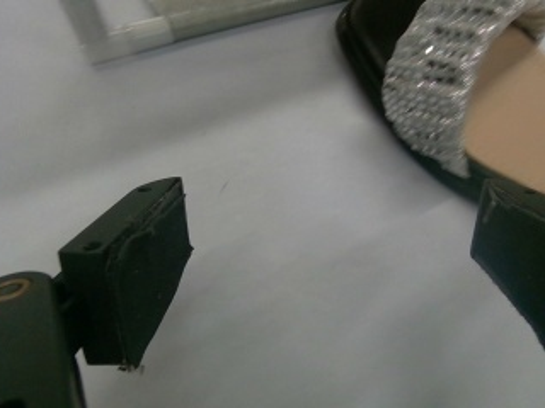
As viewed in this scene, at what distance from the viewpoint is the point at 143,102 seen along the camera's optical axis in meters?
0.153

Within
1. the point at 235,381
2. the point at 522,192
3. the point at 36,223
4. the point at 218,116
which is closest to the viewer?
the point at 522,192

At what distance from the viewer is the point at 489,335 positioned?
11.3 cm

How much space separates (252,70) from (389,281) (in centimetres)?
10.6

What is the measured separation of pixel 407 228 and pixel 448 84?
0.170 feet

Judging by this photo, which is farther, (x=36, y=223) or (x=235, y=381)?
(x=36, y=223)

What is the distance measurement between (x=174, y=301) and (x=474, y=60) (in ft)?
0.406

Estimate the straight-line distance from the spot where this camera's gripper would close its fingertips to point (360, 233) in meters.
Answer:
0.031

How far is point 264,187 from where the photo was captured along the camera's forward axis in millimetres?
137

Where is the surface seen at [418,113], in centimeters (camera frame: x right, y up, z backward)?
(5.3, 3.3, -12.9)

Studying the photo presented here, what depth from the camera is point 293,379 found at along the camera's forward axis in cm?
10.8

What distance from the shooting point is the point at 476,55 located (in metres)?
0.115

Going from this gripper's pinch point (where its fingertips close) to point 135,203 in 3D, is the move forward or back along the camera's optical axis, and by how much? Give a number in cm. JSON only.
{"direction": "back", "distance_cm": 2.2}

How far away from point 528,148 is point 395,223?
0.068 meters

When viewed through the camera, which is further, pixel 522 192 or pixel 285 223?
pixel 285 223

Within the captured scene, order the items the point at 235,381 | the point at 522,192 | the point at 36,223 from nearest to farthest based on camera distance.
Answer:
the point at 522,192 → the point at 235,381 → the point at 36,223

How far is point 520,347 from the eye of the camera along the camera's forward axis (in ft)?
0.367

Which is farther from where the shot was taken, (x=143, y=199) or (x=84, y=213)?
(x=84, y=213)

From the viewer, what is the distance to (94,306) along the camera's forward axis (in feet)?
0.228

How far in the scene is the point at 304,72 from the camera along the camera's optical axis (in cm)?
16.4

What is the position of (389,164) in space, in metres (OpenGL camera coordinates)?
(0.046, 0.016, -0.143)

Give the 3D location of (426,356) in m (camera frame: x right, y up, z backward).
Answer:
(0.048, -0.048, -0.111)

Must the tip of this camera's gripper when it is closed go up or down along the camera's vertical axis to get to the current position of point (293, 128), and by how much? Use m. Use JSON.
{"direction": "up", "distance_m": 0.026}

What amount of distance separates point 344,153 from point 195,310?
0.079 metres

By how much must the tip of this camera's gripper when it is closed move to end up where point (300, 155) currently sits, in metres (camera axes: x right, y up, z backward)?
(-0.004, 0.014, -0.037)

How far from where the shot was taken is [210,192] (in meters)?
0.135

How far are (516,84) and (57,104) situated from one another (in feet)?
0.639
